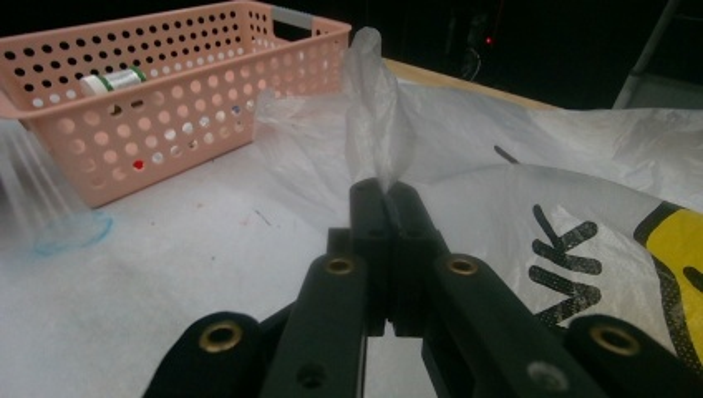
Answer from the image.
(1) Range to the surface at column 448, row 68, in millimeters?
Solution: 1777 millimeters
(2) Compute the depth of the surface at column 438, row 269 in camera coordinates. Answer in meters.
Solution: 0.071 meters
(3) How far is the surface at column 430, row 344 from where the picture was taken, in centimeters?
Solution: 7.5 centimeters
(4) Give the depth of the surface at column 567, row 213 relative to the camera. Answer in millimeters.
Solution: 224 millimeters
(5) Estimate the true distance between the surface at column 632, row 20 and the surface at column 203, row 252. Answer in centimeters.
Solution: 172.8 centimeters
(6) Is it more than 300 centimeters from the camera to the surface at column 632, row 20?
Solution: no
